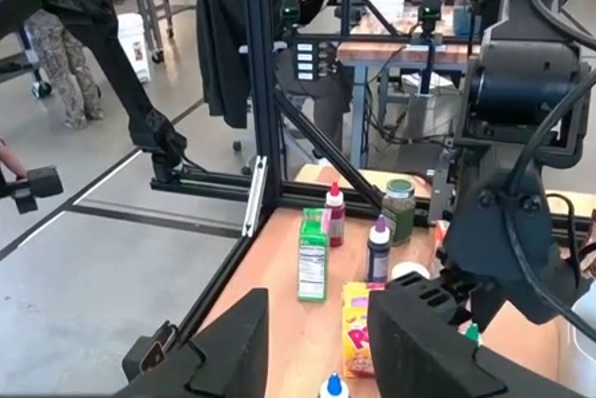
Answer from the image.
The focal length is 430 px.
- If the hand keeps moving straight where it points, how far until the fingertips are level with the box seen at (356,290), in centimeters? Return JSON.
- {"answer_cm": 33.5}
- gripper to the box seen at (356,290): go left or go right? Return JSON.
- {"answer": "right"}
